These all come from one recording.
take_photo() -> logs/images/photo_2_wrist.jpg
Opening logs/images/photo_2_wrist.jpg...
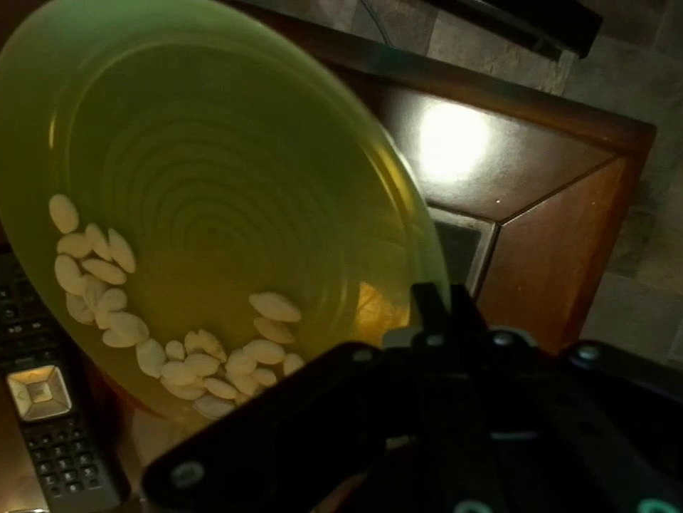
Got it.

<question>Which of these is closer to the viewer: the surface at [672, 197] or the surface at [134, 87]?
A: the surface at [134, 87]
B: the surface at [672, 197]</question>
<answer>A</answer>
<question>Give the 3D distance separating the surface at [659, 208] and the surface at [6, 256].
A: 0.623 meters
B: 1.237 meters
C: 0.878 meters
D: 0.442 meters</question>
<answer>B</answer>
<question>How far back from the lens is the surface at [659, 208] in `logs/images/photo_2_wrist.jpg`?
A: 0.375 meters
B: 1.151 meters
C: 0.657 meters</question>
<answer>B</answer>
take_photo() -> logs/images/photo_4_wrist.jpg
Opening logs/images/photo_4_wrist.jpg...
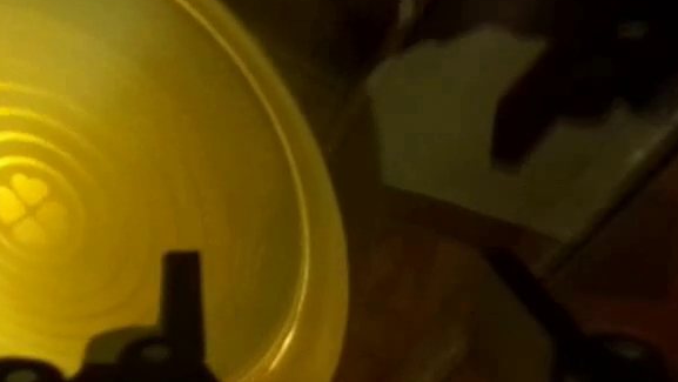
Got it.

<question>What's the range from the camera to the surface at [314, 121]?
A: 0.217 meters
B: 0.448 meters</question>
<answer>A</answer>
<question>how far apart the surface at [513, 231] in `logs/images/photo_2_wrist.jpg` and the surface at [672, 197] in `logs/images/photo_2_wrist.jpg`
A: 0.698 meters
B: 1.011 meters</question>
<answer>B</answer>
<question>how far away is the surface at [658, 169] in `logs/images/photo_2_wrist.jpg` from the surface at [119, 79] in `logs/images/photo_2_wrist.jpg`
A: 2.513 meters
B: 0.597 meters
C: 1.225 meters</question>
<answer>C</answer>
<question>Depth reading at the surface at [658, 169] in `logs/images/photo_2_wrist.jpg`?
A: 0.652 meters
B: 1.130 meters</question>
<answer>B</answer>
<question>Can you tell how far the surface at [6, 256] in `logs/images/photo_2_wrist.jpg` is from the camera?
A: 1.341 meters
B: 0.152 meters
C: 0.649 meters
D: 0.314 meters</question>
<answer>D</answer>
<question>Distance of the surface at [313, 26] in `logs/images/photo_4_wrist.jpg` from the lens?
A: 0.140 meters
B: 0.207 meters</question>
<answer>B</answer>
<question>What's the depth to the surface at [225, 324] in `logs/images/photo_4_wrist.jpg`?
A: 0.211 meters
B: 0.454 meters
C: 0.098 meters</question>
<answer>A</answer>
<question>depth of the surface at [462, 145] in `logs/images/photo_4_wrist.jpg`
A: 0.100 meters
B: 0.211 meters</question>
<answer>B</answer>
